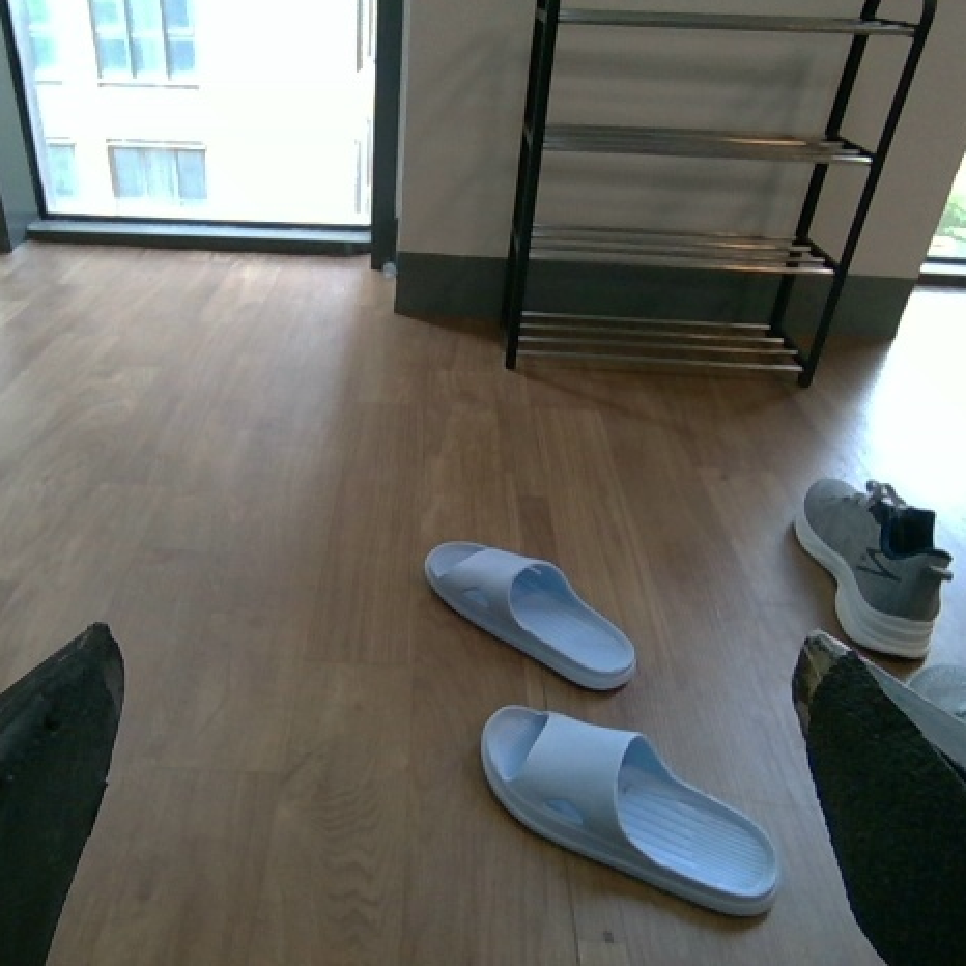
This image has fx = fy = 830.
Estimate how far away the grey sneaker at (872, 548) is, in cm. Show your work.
Real size ≈ 14.9 cm
Endpoints: (847, 633), (891, 488)
Size in pixels = sqrt((891 - 847)^2 + (633 - 488)^2) = 152 px
Distance from the camera = focal length * real size / size in pixels = 830 * 14.9 / 152 = 81.4 cm
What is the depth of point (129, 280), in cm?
164.8
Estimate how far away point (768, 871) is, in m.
0.577
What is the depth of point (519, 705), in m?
0.721
